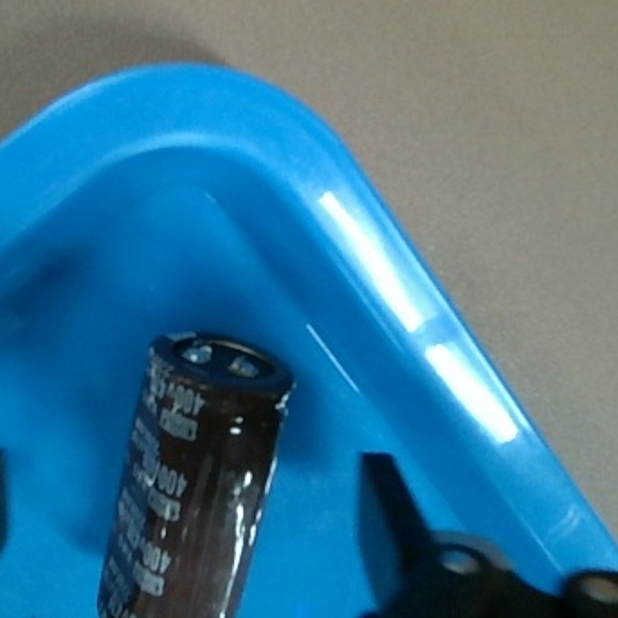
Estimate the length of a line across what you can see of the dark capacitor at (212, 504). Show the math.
Physical span: about 2.8 cm
Edge pixels: (121, 484), (262, 516)
Span in pixels = sqrt((262 - 121)^2 + (516 - 484)^2) = 145 px
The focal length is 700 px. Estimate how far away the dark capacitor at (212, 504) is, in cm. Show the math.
Depth = focal length * physical span / span in pixels = 700 * 2.8 / 145 = 13.5 cm
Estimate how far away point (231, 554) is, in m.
0.132
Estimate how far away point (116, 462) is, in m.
0.157
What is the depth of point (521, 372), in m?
0.168
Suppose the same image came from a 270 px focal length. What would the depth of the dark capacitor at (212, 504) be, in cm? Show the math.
Depth = focal length * physical span / span in pixels = 270 * 2.8 / 145 = 5.2 cm
